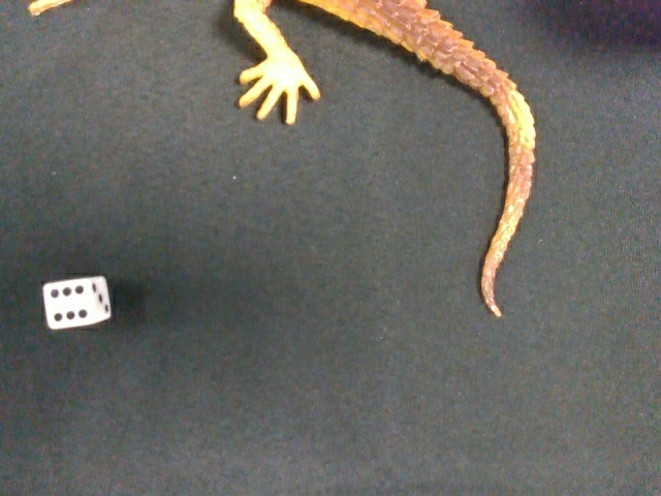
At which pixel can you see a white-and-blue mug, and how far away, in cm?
White-and-blue mug not visible
Please estimate how far the spot at pixel [339, 400] lies from the spot at pixel [486, 407].
5.4 cm
Find an orange toy lizard and give the pixel.
[522, 157]
So how far away from us is the spot at pixel [557, 186] in this picture?
22.7 cm
i need the depth for the white die
21.5 cm
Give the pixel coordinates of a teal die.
Not in frame
